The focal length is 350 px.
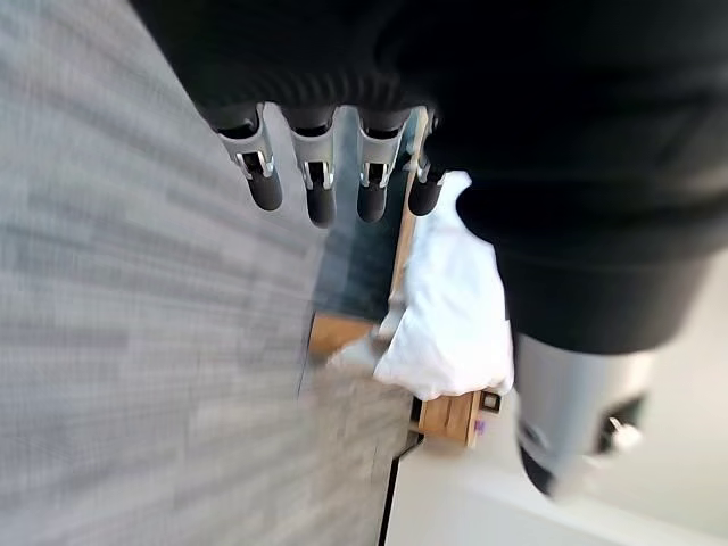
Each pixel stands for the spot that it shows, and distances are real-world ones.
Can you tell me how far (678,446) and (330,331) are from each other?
6.493ft

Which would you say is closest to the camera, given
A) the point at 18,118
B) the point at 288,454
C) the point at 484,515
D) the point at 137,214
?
the point at 18,118

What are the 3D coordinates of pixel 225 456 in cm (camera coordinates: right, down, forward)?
(-35.6, 39.8, 87.0)

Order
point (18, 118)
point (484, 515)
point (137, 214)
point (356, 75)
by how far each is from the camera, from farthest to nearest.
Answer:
point (484, 515) → point (137, 214) → point (18, 118) → point (356, 75)

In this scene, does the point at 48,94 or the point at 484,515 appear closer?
the point at 48,94

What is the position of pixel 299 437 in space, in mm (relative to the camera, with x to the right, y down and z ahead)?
(-231, 460, 1140)

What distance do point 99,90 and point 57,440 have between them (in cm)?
54.7

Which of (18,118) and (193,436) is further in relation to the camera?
(193,436)

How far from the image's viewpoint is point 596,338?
0.077 m

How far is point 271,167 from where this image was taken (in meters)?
0.142

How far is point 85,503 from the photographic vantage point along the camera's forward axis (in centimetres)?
60.8

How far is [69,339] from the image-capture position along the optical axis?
556mm

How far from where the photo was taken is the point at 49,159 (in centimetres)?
50.2

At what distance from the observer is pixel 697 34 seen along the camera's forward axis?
0.145 feet

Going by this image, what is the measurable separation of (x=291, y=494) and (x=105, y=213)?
0.985 meters

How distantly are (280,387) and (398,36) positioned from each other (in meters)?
1.030

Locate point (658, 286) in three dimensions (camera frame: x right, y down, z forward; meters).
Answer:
(0.053, -0.001, 0.066)

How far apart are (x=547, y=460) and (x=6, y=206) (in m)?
0.670

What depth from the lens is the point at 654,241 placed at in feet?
0.200

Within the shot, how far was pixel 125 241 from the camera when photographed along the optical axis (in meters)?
0.602

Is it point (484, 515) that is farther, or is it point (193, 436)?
point (484, 515)

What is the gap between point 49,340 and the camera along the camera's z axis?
53.4 cm

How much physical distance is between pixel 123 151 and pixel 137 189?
5.9 centimetres
